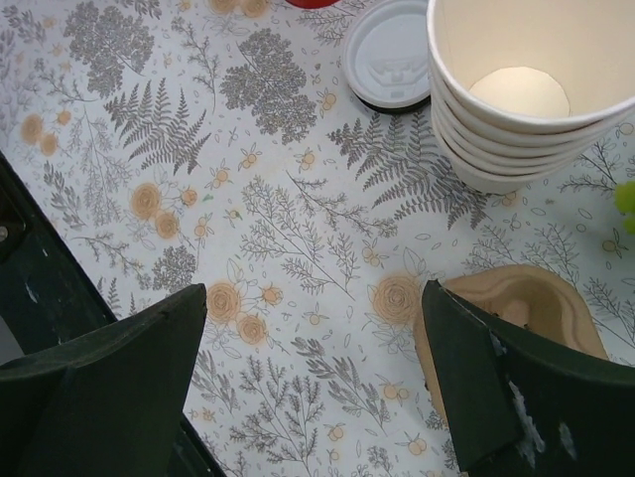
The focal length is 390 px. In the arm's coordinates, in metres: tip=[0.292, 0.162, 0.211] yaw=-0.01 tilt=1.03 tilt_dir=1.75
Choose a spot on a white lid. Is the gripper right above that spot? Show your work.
White lid: at (384, 57)
Going straight down, the gripper lands at: (388, 293)
Offset right in the image: about 0.007 m
Offset up in the image: about 0.195 m
Image right, in the arm's axes = (cos(yaw), sin(yaw)) = (cos(-0.01), sin(-0.01)) = (1.000, -0.010)
Image up, in the arm's axes = (-sin(yaw), cos(yaw)) = (0.010, 1.000)
Move = offset right * image right + offset up * image up = 0.007 * (1.000, -0.010) + 0.195 * (0.010, 1.000) = (0.009, 0.195) m
Goal = tip + move = (0.292, 0.162) + (0.009, 0.195) = (0.301, 0.357) m
Length of the move = sqrt(0.009^2 + 0.195^2) = 0.195 m
Lined up (within 0.02 m)? 0.195 >= 0.02, so no
